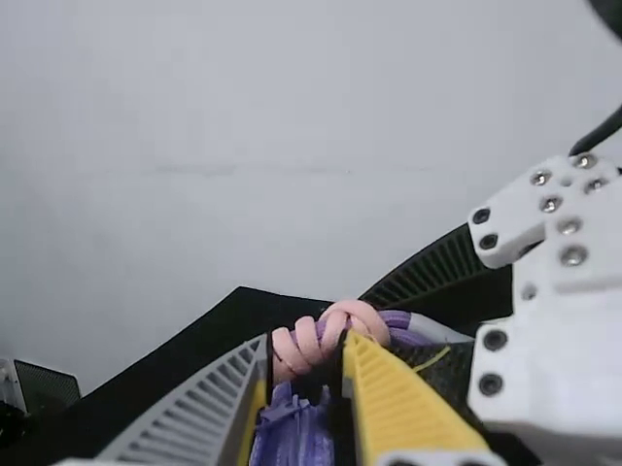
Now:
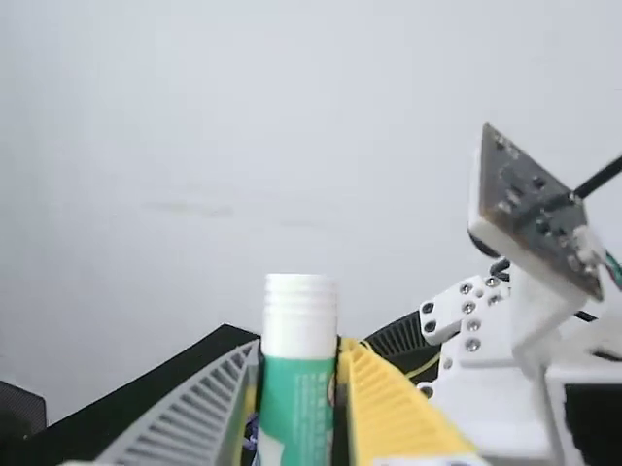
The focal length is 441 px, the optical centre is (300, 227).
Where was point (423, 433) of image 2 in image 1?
on the gripper
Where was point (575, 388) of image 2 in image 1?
out of view
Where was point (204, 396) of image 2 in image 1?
on the gripper
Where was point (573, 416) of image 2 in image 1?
out of view
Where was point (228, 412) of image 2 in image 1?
on the gripper
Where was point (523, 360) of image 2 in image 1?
out of view
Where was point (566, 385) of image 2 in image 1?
out of view
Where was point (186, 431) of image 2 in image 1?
on the gripper
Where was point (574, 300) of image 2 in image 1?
out of view
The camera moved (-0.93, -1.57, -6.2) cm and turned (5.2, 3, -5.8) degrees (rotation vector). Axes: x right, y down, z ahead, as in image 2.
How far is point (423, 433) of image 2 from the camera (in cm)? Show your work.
Same point in image 1: it moves with the camera, so can't triangulate
Depth by eye ≈ 8.1 cm
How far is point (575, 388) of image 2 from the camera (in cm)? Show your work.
Same point in image 1: out of view, so can't triangulate
Depth by eye ≈ 12.1 cm
